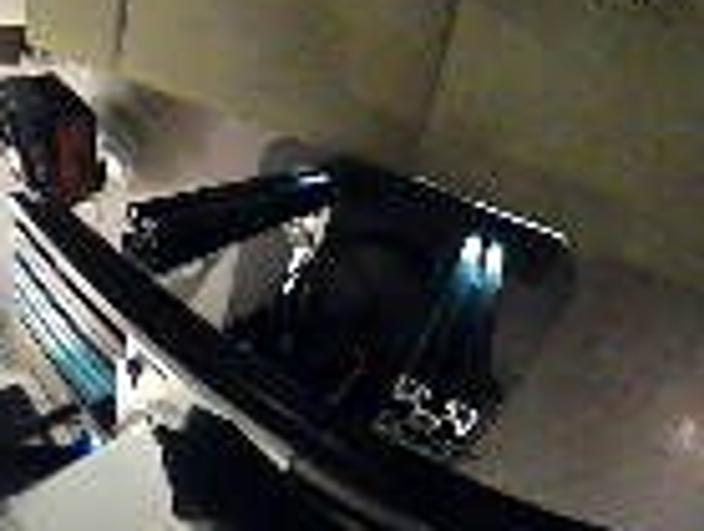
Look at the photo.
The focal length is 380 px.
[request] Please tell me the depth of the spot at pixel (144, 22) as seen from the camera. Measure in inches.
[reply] Looks like 19.2 in.
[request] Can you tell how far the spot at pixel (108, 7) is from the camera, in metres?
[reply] The camera is 0.509 m from the spot at pixel (108, 7).
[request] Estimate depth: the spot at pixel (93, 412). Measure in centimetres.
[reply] 30.6 cm.
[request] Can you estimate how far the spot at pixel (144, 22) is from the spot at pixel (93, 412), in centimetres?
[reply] About 58.2 cm apart.
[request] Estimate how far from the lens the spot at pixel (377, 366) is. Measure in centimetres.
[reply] That's 64.5 cm.
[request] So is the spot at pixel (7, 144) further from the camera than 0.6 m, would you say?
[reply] Yes
